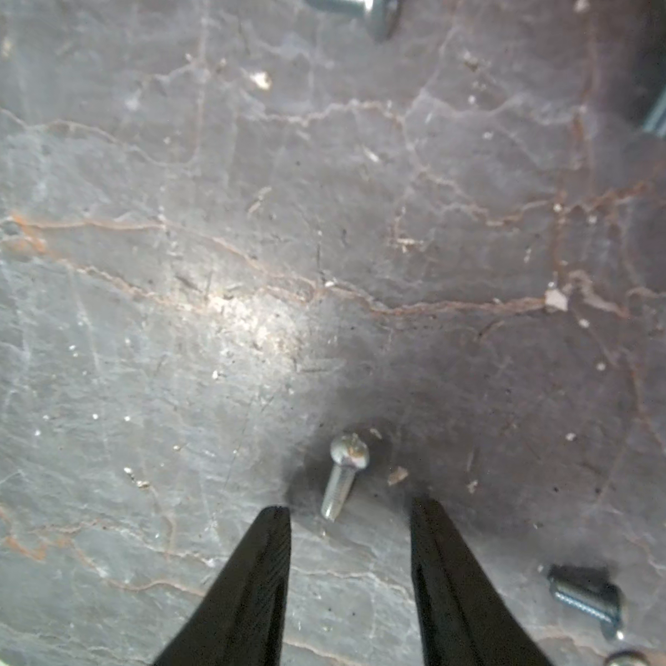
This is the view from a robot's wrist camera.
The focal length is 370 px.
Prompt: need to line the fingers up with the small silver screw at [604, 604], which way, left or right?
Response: The small silver screw at [604, 604] lies to the gripper's right.

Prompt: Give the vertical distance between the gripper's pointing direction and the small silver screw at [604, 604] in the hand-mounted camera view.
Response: To line the gripper up with the small silver screw at [604, 604] in its own frame, it must move 1.2 cm down.

